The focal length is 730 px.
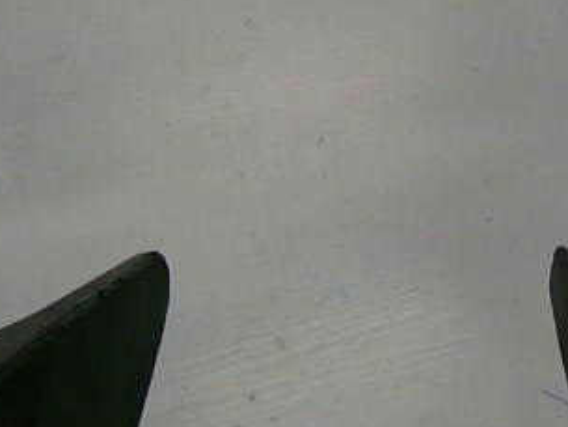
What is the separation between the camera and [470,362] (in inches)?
15.87

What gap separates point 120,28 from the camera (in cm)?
35.8

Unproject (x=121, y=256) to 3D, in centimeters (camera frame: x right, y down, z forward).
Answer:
(-7.5, 1.9, 36.3)

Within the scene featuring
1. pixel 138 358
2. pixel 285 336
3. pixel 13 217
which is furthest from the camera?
pixel 285 336

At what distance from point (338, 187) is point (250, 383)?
0.351 ft

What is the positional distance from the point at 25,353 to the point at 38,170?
26.8 centimetres

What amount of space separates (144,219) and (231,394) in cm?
9.6

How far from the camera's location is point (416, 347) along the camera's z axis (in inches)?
15.58

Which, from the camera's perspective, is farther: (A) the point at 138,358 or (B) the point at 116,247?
(B) the point at 116,247

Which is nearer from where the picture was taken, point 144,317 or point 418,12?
point 144,317

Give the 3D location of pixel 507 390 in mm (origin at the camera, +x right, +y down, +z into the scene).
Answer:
(127, 101, 409)

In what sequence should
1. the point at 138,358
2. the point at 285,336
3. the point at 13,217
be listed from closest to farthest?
the point at 138,358
the point at 13,217
the point at 285,336

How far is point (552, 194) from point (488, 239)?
0.049 m

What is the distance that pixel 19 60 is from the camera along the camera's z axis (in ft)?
1.147

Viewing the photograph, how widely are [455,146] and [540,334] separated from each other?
0.122 meters

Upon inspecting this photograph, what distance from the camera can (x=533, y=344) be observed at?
41.2 cm

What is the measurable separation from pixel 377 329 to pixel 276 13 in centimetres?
17.4

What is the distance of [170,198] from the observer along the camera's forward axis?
36.6 centimetres

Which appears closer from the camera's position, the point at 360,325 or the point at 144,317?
the point at 144,317

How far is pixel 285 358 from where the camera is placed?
381mm

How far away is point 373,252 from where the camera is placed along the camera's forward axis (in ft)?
1.275

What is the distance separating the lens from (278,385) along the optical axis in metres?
0.380

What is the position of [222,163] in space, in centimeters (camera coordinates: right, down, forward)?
(-2.9, -2.6, 37.0)
